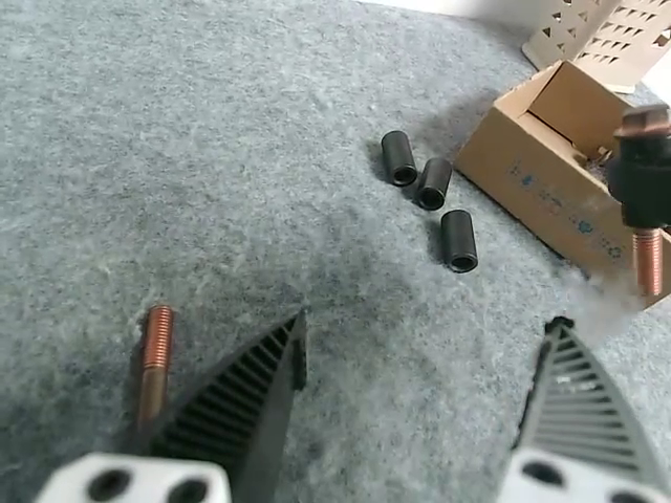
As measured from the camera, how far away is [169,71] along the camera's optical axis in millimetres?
289

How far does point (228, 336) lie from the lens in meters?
0.20

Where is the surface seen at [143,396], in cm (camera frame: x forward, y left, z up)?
(16.6, 6.7, -5.1)

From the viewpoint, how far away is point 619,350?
0.883ft

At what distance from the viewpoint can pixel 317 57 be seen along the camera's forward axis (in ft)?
1.18

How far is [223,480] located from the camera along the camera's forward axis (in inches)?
2.90

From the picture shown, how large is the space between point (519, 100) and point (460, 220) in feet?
0.46

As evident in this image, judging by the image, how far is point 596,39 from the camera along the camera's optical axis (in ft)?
1.48

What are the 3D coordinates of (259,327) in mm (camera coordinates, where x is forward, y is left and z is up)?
(203, 33, -33)

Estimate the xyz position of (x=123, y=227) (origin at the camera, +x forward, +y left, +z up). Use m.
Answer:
(0.212, 0.095, 0.011)

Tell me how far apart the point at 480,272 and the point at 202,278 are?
155 millimetres

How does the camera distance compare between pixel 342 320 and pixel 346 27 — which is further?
pixel 346 27

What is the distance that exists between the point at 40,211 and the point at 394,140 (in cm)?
19.7

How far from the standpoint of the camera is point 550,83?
40.4 cm

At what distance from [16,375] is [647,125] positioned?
23.3 centimetres

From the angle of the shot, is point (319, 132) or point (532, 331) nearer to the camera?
point (532, 331)

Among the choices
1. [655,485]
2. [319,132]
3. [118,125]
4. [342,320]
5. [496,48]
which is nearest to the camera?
[655,485]

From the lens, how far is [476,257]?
0.26 m

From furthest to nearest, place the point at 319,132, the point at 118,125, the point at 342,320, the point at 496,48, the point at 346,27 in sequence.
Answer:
the point at 496,48 → the point at 346,27 → the point at 319,132 → the point at 118,125 → the point at 342,320

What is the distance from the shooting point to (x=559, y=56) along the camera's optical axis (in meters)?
0.48

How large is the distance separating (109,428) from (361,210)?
165 mm

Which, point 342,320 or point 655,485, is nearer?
point 655,485
